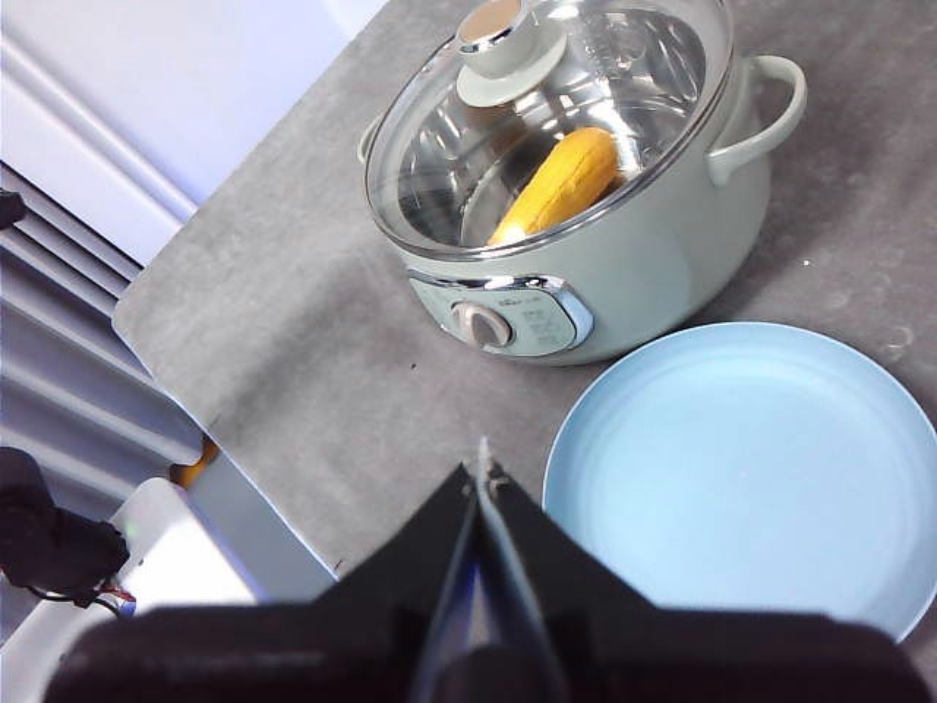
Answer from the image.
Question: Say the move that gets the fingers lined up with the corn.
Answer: right: 0.064 m, up: 0.024 m

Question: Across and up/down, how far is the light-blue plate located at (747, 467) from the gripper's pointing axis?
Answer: right: 0.147 m, down: 0.119 m

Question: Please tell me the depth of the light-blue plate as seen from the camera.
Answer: approximately 0.363 m

